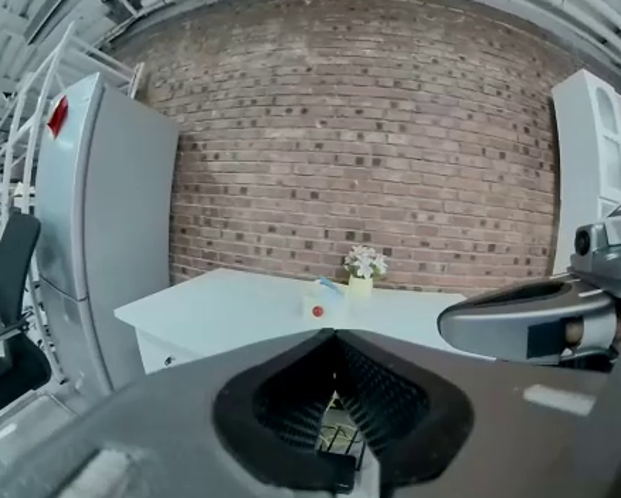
Prompt: From this vantage point, how far off is the spot at pixel (132, 237)?
Response: 81.1 centimetres

Prompt: 200 centimetres — is the spot at pixel (240, 244) closer than that to the camera? Return a boolean.
Response: True

Prompt: the spot at pixel (257, 142) further from lens than the spot at pixel (396, 378)
Return a boolean.
Response: True

Prompt: Could you estimate how far the spot at pixel (173, 355) is from the camera?
Response: 52.0 centimetres

Prompt: For the log: distance between the spot at pixel (240, 244) and the spot at pixel (396, 378)?
Response: 105.0 centimetres

Prompt: I want to know how far the spot at pixel (132, 237) is from the spot at pixel (173, 355).
Response: 60.2 centimetres

Prompt: The spot at pixel (350, 67) — depth?
Response: 80.7 centimetres

Prompt: Range to the spot at pixel (244, 288)?
Response: 83.5 centimetres

